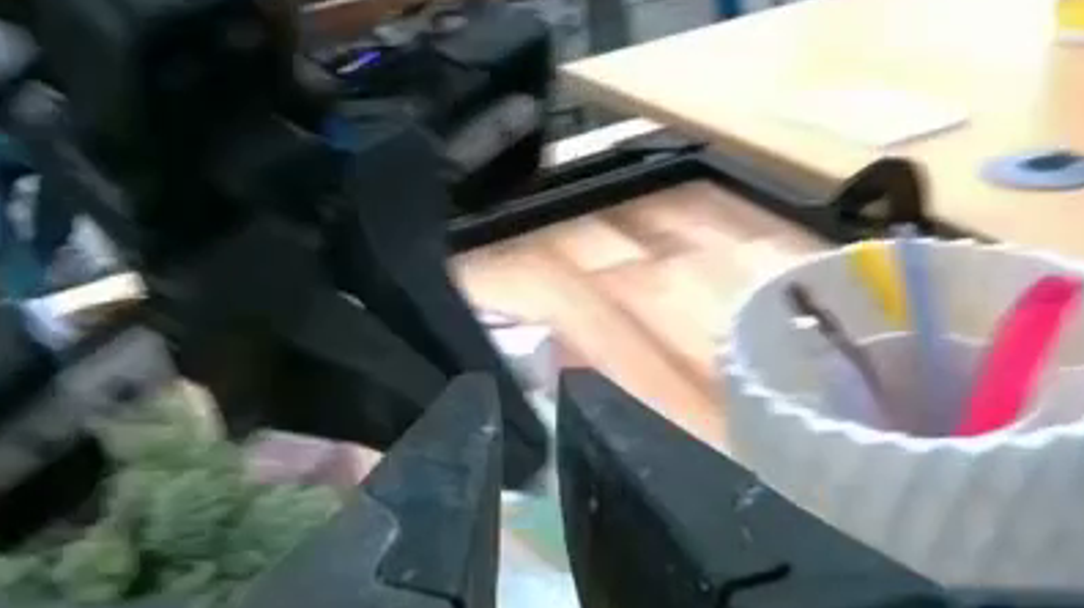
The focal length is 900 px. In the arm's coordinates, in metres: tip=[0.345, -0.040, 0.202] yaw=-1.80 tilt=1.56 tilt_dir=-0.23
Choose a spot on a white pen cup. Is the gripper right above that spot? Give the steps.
White pen cup: at (1022, 508)
Going straight down, the gripper lands: below the image
Offset right in the image ~ 0.107 m
Offset up in the image ~ 0.082 m
Image right, in the arm's axes = (cos(yaw), sin(yaw)) = (cos(-1.80), sin(-1.80)) = (-0.227, -0.974)
Image up, in the arm's axes = (-sin(yaw), cos(yaw)) = (0.974, -0.227)
Move = offset right * image right + offset up * image up = 0.107 * (-0.227, -0.974) + 0.082 * (0.974, -0.227) = (0.056, -0.123) m
Goal = tip + move = (0.345, -0.040) + (0.056, -0.123) = (0.401, -0.163) m
Distance to move = sqrt(0.056**2 + (-0.123)**2) = 0.135 m
Lined up (within 0.02 m)? 0.135 >= 0.02, so no
